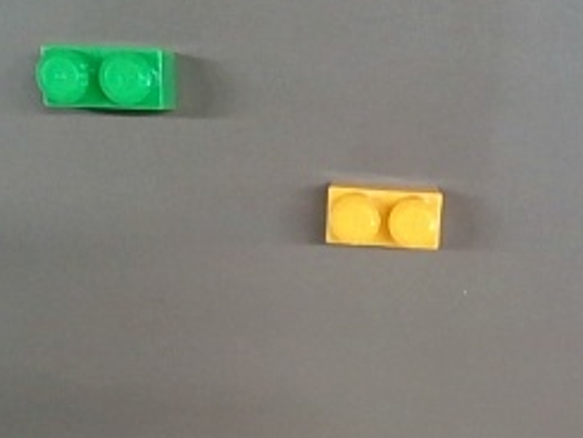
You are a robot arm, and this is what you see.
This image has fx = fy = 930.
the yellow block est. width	0.033 m
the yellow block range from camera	0.505 m
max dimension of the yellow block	0.061 m
